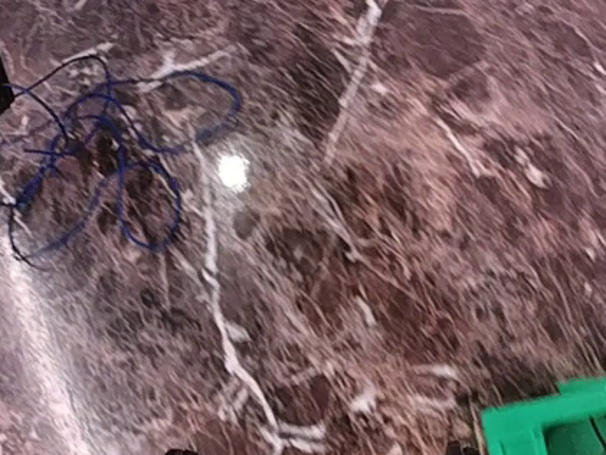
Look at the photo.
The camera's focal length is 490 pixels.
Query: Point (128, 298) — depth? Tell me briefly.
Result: Somewhere near 10.3 inches.
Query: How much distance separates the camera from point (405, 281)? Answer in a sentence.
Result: Its depth is about 10.1 inches.
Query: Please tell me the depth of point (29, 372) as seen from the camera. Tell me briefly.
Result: Somewhere near 9.8 inches.
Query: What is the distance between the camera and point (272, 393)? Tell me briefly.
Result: About 9.5 inches.
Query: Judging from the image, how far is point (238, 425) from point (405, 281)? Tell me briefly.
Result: About 4.5 inches, straight-line.
